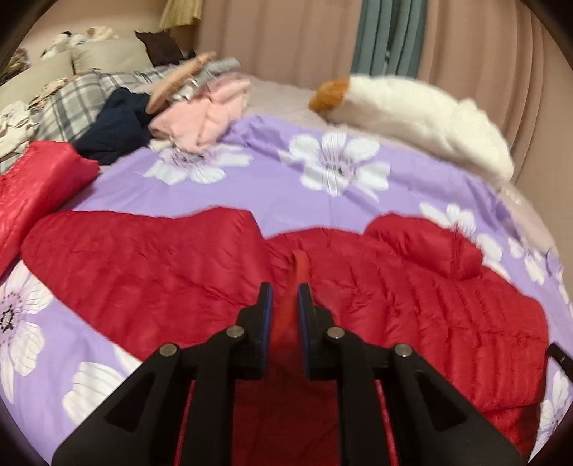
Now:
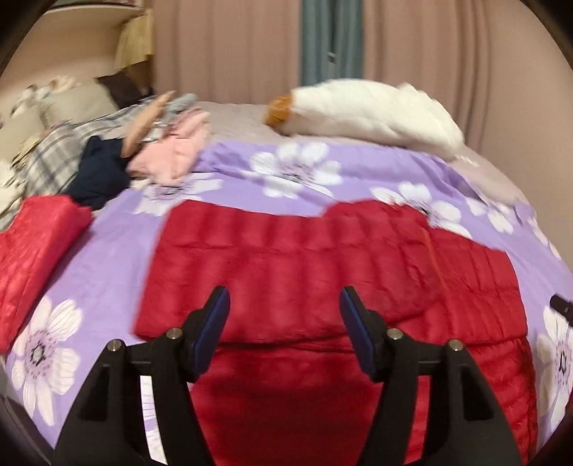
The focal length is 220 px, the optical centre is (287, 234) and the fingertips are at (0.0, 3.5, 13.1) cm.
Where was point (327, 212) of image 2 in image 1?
[376, 220]
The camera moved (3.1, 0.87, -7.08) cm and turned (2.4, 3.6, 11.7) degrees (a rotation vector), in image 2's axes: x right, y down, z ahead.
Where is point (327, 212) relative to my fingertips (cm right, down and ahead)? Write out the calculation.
In image 1: (376, 220)
Lens distortion: too large to triangulate
Estimated depth ≈ 33.1 cm
Right of the camera = (x - centre x) × depth / focal length = (327 - 287) × 33.1 / 220 = 6.0 cm
Down from the camera = (y - centre y) × depth / focal length = (212 - 234) × 33.1 / 220 = -3.3 cm
From the fingertips = (right, down, depth) - fingertips = (6.0, -3.3, 33.1) - (0.0, 3.5, 13.1) = (6.0, -6.8, 20.0) cm
If I closed now, would that point be between the fingertips? no
